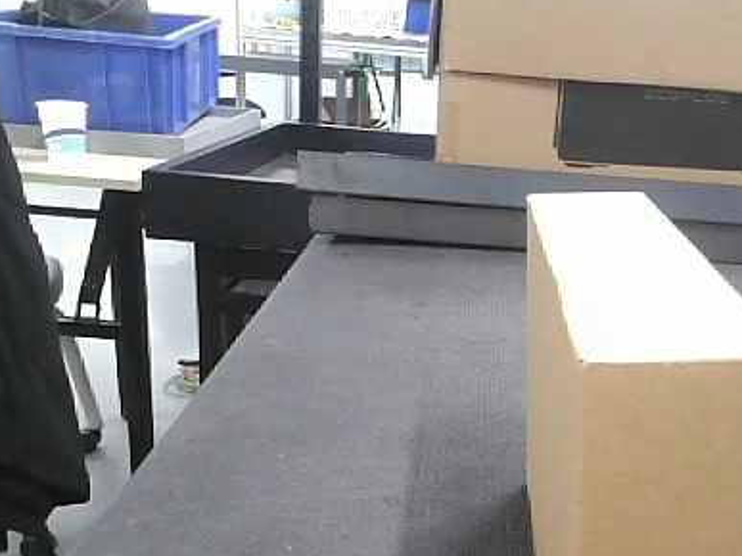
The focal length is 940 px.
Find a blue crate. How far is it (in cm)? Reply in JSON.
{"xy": [148, 83], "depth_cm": 152.4}
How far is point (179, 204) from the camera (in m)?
1.335
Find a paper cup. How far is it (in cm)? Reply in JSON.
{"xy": [62, 115], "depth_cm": 143.9}
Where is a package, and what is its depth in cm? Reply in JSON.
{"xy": [650, 62], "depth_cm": 89.8}
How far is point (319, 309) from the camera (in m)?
0.745
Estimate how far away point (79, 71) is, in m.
1.503
